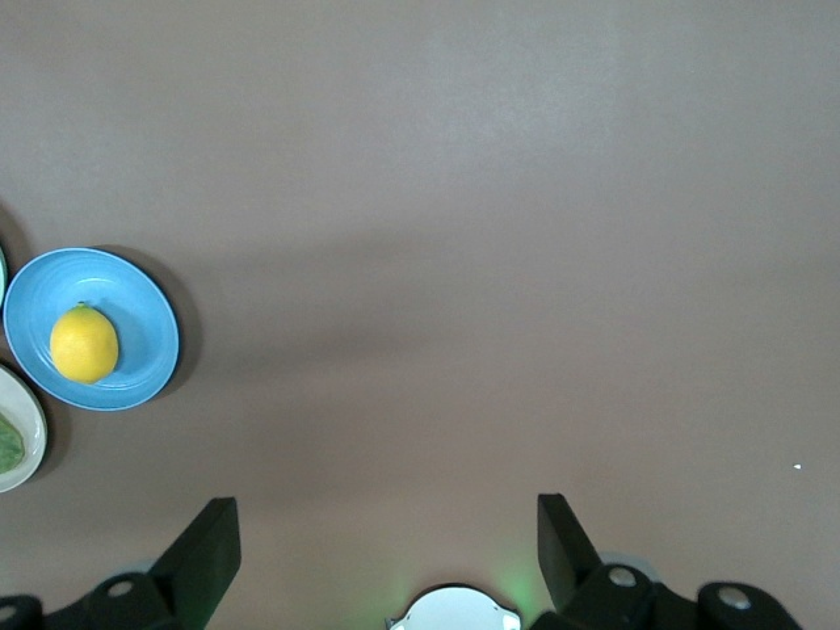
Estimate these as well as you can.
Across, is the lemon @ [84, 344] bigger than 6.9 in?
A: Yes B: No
B
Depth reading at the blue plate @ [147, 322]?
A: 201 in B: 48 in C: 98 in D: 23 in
D
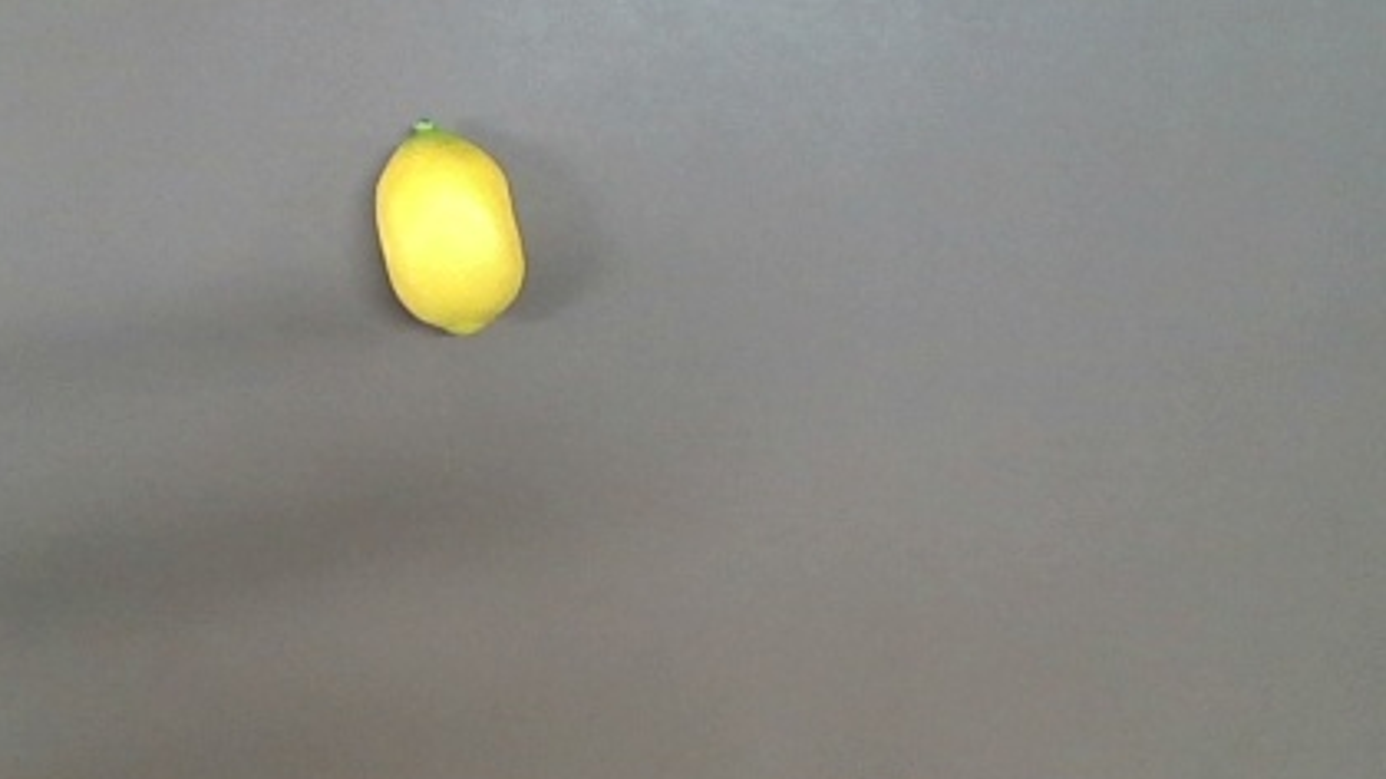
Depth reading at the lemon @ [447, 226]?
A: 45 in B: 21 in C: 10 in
B
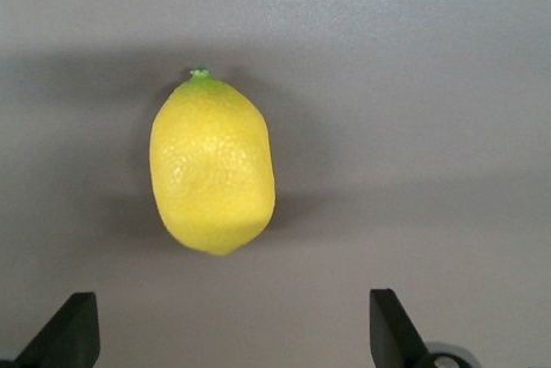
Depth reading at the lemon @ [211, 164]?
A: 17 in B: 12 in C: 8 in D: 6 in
C
